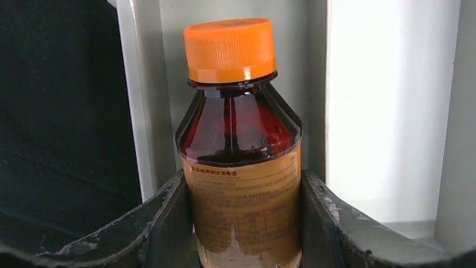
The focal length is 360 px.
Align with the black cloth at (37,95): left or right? left
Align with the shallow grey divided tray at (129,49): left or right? left
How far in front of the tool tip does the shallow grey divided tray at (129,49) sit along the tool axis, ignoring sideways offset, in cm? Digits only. 1.9
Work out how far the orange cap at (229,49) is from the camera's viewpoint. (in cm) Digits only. 10.0
